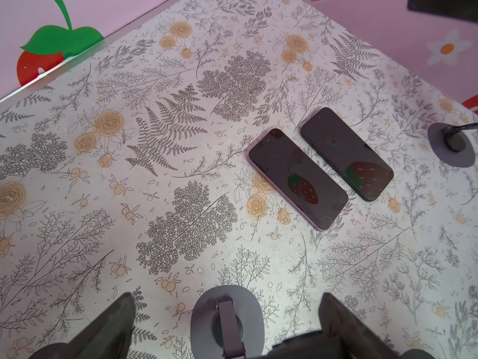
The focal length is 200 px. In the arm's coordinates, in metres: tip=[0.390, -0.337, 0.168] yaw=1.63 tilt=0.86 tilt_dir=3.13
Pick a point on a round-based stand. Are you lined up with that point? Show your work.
Round-based stand: at (199, 347)
Spot straight below the gripper: (218, 284)
Offset right in the picture: about -0.019 m
Offset up in the picture: about -0.056 m
Picture right, in the arm's axes = (cos(yaw), sin(yaw)) = (cos(1.63), sin(1.63)) = (-0.059, 0.998)
Picture up, in the arm's axes = (-sin(yaw), cos(yaw)) = (-0.998, -0.059)
Move = offset right * picture right + offset up * picture up = -0.019 * (-0.059, 0.998) + (-0.056) * (-0.998, -0.059) = (0.057, -0.016) m
Target = tip + move = (0.390, -0.337) + (0.057, -0.016) = (0.447, -0.353) m
Length of the move = sqrt(0.057^2 + (-0.016)^2) = 0.059 m
Lined up (within 0.02 m)? 0.059 >= 0.02, so no
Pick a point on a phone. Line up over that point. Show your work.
Phone: at (351, 157)
Spot straight below the gripper: (218, 284)
Offset right in the picture: about 0.190 m
Offset up in the picture: about 0.158 m
Picture right, in the arm's axes = (cos(yaw), sin(yaw)) = (cos(1.63), sin(1.63)) = (-0.059, 0.998)
Picture up, in the arm's axes = (-sin(yaw), cos(yaw)) = (-0.998, -0.059)
Move = offset right * picture right + offset up * picture up = 0.190 * (-0.059, 0.998) + 0.158 * (-0.998, -0.059) = (-0.169, 0.180) m
Target = tip + move = (0.390, -0.337) + (-0.169, 0.180) = (0.221, -0.157) m
Length of the move = sqrt((-0.169)^2 + 0.180^2) = 0.247 m
Already lined up (within 0.02 m)? 0.247 >= 0.02, so no
